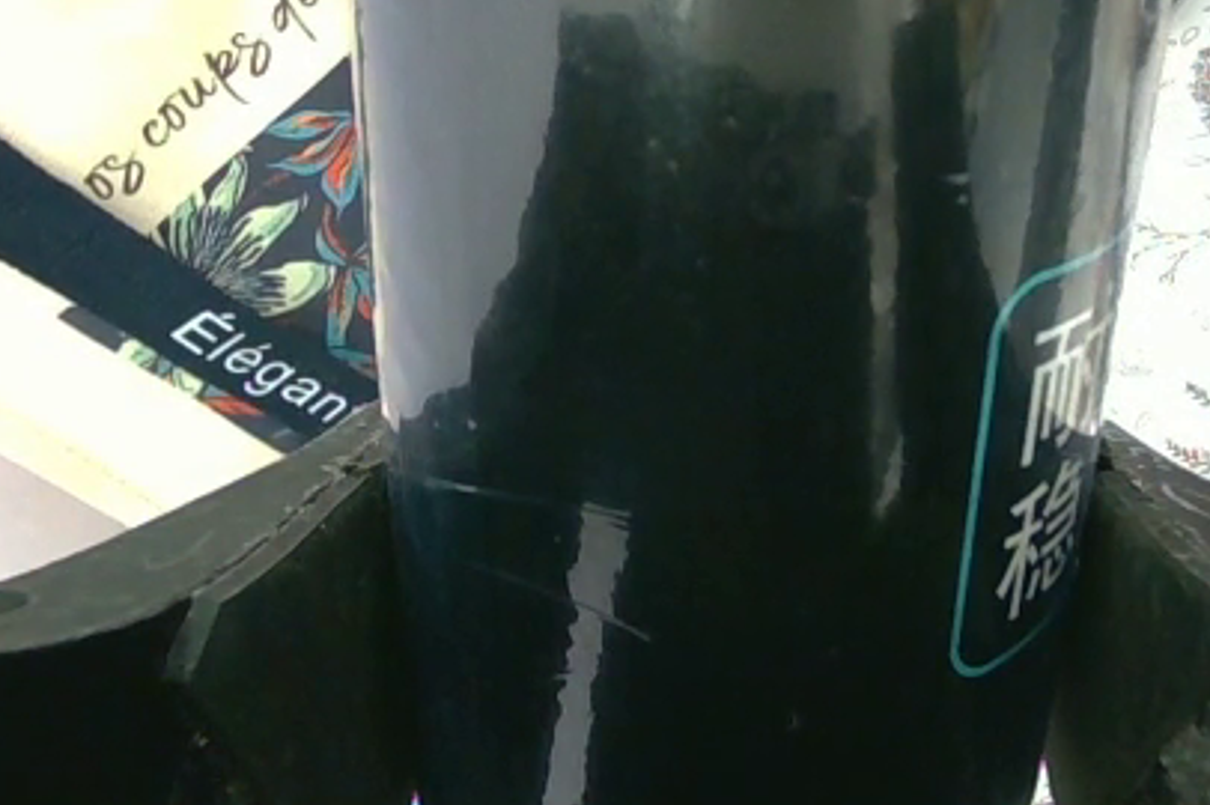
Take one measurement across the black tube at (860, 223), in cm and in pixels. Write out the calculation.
Real size: about 5.8 cm
Edge pixels: (374, 223), (1125, 223)
Apparent size = 1125 - 374 = 751 px
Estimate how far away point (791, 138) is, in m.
0.073
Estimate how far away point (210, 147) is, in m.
0.386
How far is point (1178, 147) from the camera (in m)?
0.404
